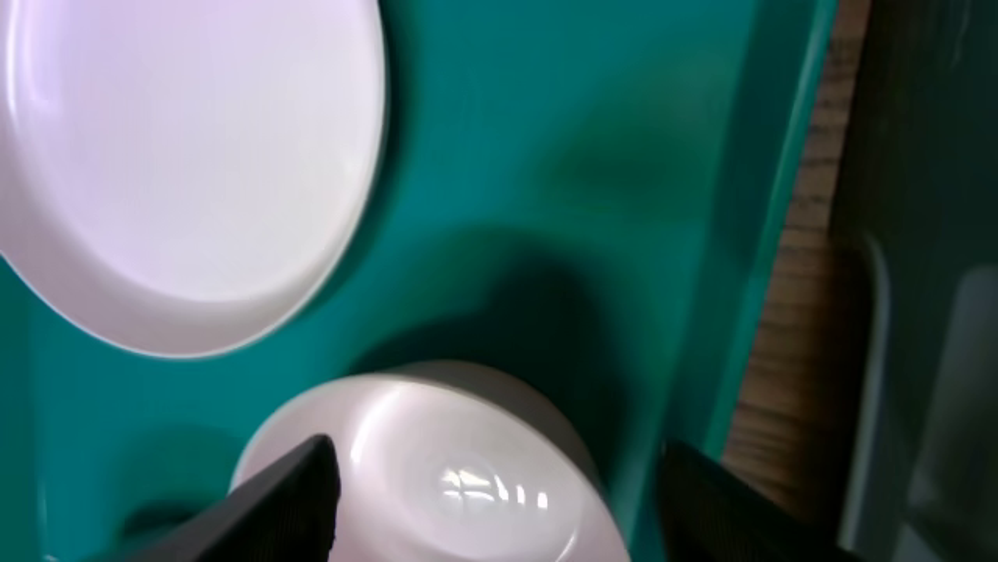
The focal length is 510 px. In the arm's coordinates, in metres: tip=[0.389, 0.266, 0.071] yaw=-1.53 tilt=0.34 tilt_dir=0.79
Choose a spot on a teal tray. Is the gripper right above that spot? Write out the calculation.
Teal tray: at (559, 259)
Spot straight below the gripper: (549, 345)
Gap right in the picture ≈ 0.002 m
Gap up in the picture ≈ 0.028 m
Picture right, in the arm's axes = (cos(yaw), sin(yaw)) = (cos(-1.53), sin(-1.53)) = (0.041, -0.999)
Picture up, in the arm's axes = (-sin(yaw), cos(yaw)) = (0.999, 0.041)
Move = gap right × picture right + gap up × picture up = 0.002 × (0.041, -0.999) + 0.028 × (0.999, 0.041) = (0.028, -0.001) m
New position = tip + move = (0.389, 0.266) + (0.028, -0.001) = (0.417, 0.265) m
Distance to move = √(0.028² + (-0.001)²) = 0.028 m
Lined up (within 0.02 m)? 0.028 ≥ 0.02, so no
